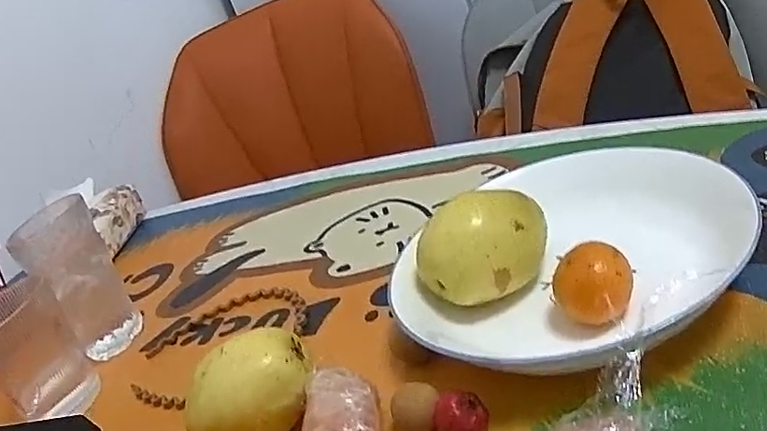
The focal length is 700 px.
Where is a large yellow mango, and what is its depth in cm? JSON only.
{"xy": [247, 387], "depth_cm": 33.5}
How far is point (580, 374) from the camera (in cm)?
34.1
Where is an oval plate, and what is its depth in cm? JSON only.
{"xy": [665, 215], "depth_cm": 40.8}
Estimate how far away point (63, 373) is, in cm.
44.7
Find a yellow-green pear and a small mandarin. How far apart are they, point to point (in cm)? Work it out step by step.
Yellow-green pear: at (480, 258), depth ≈ 37.1 cm
Small mandarin: at (592, 282), depth ≈ 34.0 cm
Difference across the image ≈ 5.7 cm
Depth difference = 37.1 − 34.0 = 3.1 cm
Straight-line distance = √(difference across the image² + depth difference²) = √(5.7² + 3.1²) = 6.5 cm
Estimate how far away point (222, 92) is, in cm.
116.2
